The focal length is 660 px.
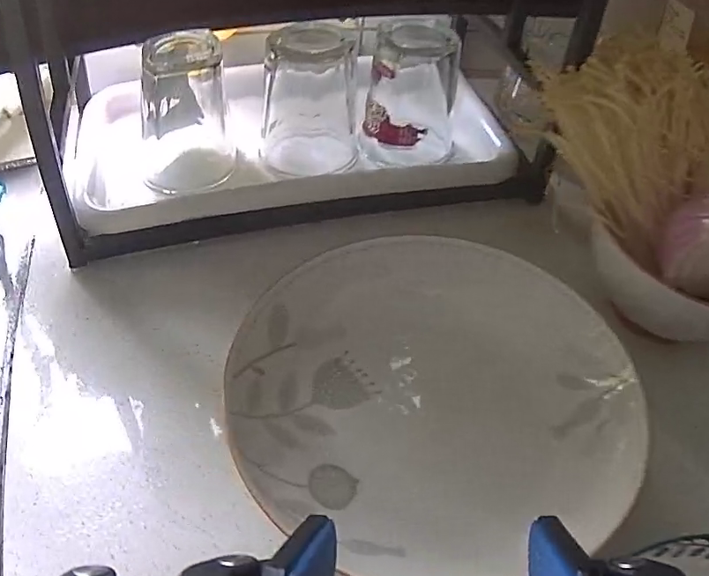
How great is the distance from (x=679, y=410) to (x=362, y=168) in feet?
0.776

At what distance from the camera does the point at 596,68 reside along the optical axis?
12.23 inches

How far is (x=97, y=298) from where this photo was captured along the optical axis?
344 mm

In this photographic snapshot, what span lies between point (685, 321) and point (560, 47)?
21.8 centimetres

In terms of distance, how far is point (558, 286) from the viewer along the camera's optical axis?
1.045 feet

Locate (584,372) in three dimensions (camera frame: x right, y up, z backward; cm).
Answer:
(11.0, -3.9, -30.2)

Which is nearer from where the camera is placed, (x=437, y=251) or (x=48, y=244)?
(x=437, y=251)

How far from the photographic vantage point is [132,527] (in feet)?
0.846

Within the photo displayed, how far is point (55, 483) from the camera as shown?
0.880ft

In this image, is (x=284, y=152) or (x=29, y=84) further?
(x=284, y=152)

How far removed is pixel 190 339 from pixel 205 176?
0.401 ft

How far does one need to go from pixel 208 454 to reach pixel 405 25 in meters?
0.278

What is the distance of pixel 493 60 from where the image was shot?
486 mm

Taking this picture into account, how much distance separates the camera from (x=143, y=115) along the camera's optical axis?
1.258ft

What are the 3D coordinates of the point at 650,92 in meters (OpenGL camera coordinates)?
(0.148, 0.106, -0.305)

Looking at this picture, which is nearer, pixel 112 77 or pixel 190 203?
pixel 190 203

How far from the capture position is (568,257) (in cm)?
38.9
